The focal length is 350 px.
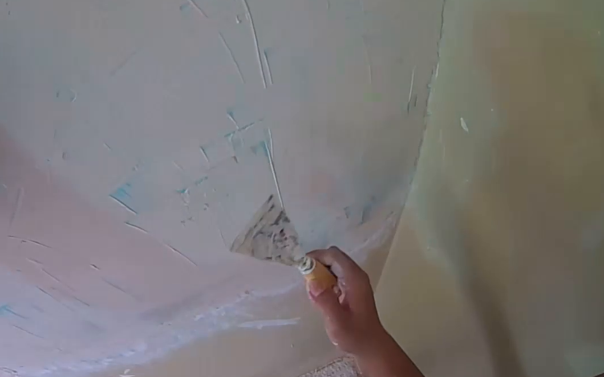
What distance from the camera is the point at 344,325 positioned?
0.334m

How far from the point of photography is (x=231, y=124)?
272 mm

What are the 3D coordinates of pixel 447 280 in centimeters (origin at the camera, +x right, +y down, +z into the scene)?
(22.9, 13.3, 49.2)

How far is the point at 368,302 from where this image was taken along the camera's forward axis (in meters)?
0.361

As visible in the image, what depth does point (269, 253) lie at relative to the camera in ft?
0.995

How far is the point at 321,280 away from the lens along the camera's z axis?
0.344 meters

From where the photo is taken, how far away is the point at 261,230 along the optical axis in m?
0.290

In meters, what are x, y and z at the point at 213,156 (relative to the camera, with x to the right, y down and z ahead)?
(-0.073, -0.027, 0.286)

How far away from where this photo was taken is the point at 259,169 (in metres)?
0.326

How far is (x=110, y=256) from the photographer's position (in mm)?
300

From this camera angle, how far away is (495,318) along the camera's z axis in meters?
0.384

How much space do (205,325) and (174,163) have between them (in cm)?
34.2

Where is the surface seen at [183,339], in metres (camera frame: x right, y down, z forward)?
(-0.189, 0.247, 0.510)
